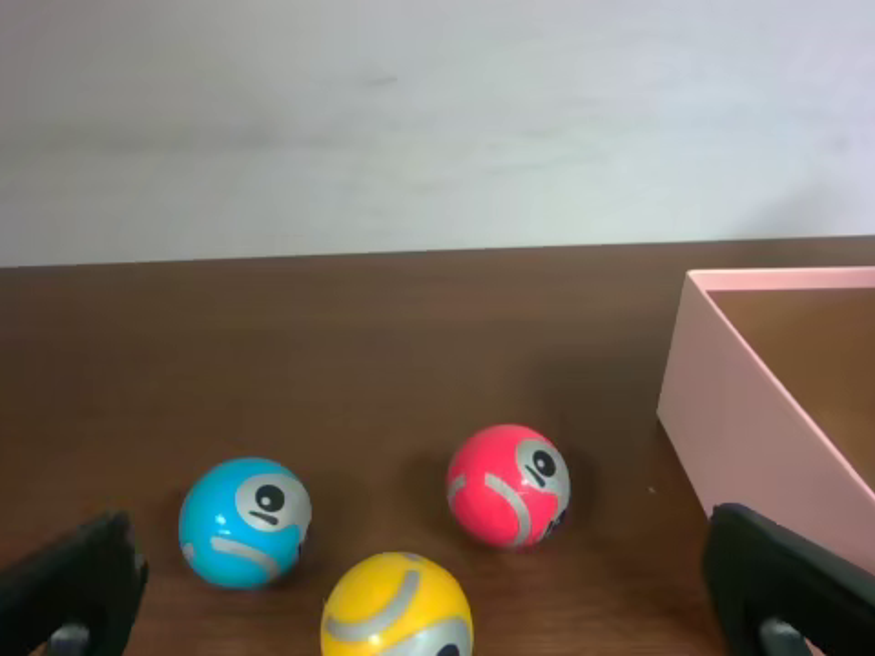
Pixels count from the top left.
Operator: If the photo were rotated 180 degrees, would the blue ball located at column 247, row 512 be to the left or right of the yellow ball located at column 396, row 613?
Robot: Right
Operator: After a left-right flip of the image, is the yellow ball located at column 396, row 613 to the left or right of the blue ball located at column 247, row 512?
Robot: Left
